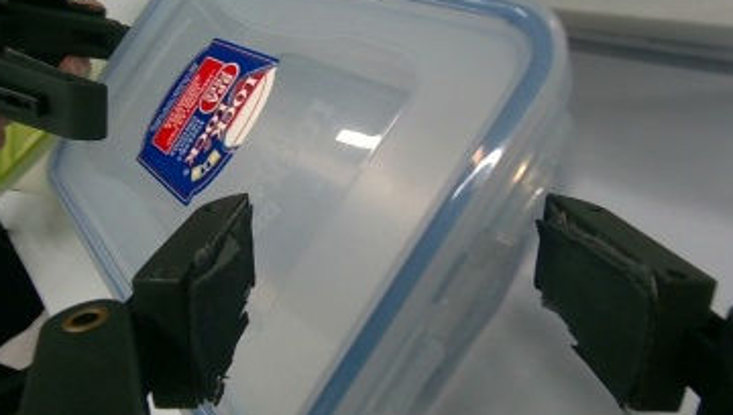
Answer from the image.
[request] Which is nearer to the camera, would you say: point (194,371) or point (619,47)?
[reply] Point (194,371).
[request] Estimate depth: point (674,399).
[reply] 72 millimetres.
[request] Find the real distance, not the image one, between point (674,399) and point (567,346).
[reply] 63 millimetres.
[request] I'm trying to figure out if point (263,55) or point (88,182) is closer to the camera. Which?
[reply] Point (263,55).
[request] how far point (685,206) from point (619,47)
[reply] 61 millimetres.
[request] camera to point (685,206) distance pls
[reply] 130 millimetres.
